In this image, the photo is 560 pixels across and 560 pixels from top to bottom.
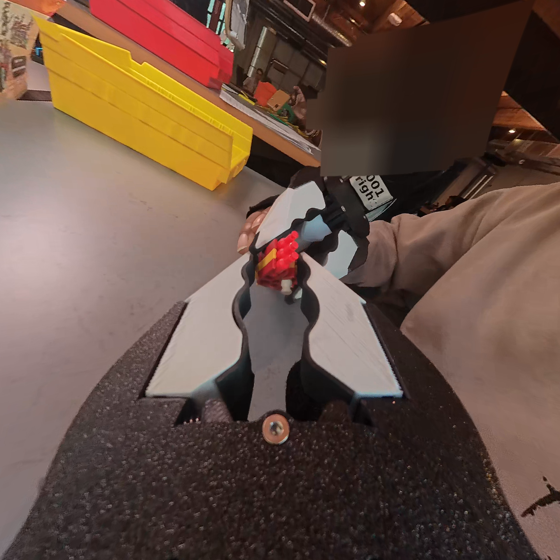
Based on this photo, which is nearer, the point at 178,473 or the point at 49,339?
the point at 178,473

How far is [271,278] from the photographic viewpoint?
0.426 ft

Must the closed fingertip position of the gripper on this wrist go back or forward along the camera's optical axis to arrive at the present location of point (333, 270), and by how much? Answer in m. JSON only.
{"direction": "forward", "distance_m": 0.019}

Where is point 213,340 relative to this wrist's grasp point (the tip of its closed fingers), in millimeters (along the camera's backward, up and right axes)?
(74, -35, -22)

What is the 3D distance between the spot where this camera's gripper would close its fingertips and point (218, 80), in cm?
74.1

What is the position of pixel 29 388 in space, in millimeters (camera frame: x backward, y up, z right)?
(-128, -59, -137)

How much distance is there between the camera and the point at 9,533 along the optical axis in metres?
0.095

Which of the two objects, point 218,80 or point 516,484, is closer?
point 516,484

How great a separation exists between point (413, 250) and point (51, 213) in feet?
1.507

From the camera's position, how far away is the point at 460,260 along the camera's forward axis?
1.027 ft

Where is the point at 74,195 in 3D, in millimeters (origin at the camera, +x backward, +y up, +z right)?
(-254, 91, -221)

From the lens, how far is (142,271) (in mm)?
224

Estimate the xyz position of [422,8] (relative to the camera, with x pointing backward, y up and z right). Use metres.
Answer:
(-2.848, 3.287, 1.724)

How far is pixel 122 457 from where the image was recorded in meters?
0.051

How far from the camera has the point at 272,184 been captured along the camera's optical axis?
0.668 metres

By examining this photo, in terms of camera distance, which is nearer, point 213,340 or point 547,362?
point 213,340

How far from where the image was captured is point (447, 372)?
0.237 meters

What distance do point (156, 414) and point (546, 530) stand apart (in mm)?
233

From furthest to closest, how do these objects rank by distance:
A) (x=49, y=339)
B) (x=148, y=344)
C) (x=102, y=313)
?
(x=102, y=313)
(x=49, y=339)
(x=148, y=344)

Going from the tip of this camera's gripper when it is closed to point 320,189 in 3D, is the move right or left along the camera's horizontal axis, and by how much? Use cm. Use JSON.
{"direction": "right", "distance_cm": 3.5}

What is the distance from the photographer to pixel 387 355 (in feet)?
0.242

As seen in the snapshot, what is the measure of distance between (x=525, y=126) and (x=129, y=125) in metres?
6.367

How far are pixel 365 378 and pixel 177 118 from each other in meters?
0.442

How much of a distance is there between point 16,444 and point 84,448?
11.0cm

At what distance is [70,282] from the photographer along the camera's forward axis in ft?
0.598

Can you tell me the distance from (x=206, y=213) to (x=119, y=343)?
0.812 ft

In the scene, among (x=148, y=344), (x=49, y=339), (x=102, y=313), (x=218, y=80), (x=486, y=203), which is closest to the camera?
(x=148, y=344)
